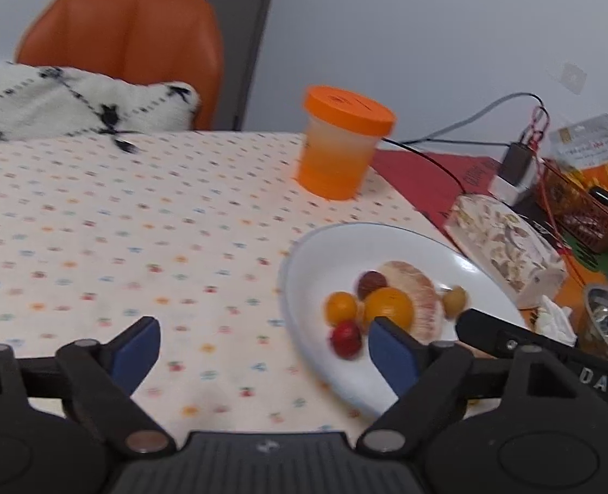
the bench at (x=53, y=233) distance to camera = 28.1 centimeters
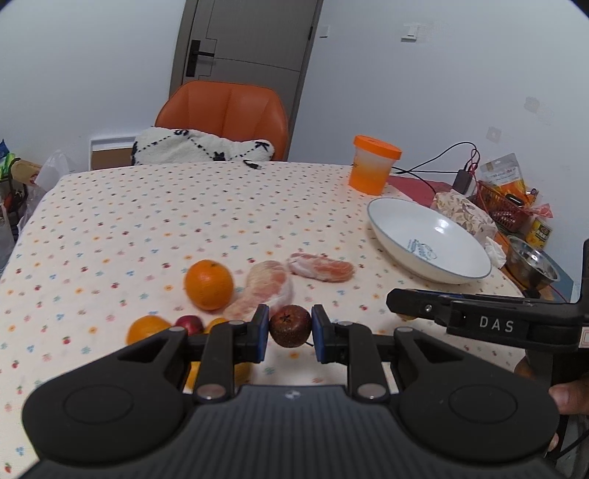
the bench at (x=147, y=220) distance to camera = 30.3 centimeters
